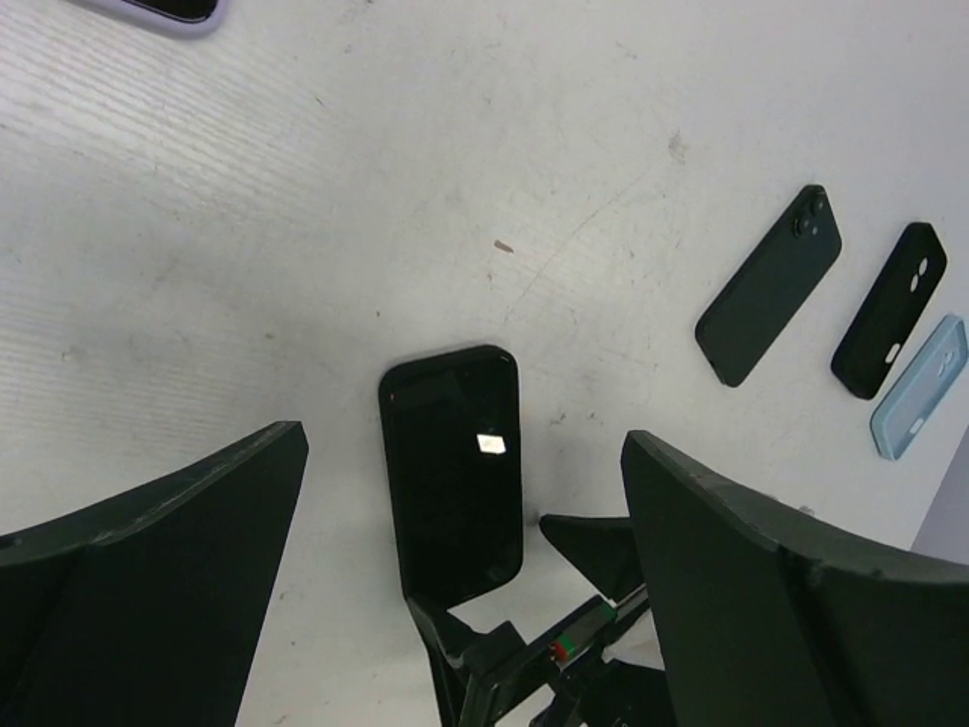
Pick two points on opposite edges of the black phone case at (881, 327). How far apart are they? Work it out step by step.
Real span ≈ 15.6 cm
Endpoints: (848, 386), (935, 232)
Apparent span = √((935 - 848)² + (386 - 232)²) = 177 px
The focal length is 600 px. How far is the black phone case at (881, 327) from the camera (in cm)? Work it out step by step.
Distance = focal length · real span / apparent span = 600 · 15.6 / 177 = 52.9 cm
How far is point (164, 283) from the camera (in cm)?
23.3
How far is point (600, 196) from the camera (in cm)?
32.9
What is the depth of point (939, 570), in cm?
6.5
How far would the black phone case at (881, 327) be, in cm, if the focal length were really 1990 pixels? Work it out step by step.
Distance = focal length · real span / apparent span = 1990 · 15.6 / 177 = 175.4 cm
